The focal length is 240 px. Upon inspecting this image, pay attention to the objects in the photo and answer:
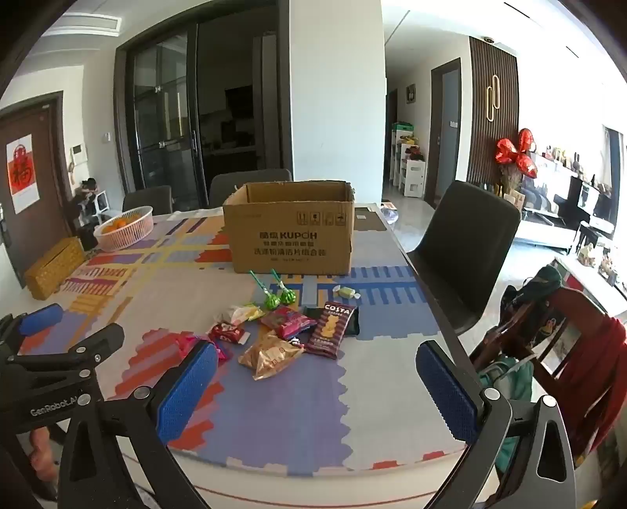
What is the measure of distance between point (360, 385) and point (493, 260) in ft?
1.955

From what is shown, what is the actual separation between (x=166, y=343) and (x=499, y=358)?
657 millimetres

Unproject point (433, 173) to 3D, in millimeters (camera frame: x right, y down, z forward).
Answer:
(1778, -1472, 3171)

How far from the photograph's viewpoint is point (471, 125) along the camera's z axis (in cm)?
177.3

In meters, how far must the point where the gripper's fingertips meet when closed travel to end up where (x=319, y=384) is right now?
0.177

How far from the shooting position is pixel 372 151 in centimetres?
140.9

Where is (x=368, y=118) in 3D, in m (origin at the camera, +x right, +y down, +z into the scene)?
(0.325, -0.955, 1.285)

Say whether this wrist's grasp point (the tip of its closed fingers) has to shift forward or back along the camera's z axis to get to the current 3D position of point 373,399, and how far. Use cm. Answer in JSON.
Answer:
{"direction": "forward", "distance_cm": 12.1}

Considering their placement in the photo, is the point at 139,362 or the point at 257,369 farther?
the point at 139,362

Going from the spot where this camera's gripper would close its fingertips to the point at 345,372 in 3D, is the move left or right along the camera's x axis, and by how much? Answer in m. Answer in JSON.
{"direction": "right", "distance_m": 0.036}

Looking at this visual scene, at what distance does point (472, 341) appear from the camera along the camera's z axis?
115.2 centimetres

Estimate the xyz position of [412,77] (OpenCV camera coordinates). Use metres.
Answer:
(1.655, -3.332, 2.953)

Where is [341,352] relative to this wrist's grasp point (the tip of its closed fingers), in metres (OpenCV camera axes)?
(0.032, 0.076, 0.185)

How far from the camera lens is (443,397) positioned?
0.246 ft

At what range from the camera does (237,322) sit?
327 mm

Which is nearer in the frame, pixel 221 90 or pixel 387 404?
pixel 387 404

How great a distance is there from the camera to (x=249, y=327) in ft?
1.167

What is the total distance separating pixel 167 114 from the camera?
52.60 inches

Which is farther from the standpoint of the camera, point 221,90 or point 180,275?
point 221,90

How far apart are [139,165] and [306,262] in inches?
81.58

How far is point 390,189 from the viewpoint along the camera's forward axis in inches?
153.46

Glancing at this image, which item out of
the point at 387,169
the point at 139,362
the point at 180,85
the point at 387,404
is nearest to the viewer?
the point at 387,404

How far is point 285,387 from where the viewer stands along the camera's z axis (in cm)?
26.9

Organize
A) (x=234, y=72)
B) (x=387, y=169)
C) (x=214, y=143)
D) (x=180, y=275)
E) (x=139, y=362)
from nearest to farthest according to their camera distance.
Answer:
(x=139, y=362), (x=180, y=275), (x=234, y=72), (x=214, y=143), (x=387, y=169)

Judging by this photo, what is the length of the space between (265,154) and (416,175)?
102.57 inches

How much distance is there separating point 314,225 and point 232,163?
10.933 feet

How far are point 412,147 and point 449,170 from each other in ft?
2.385
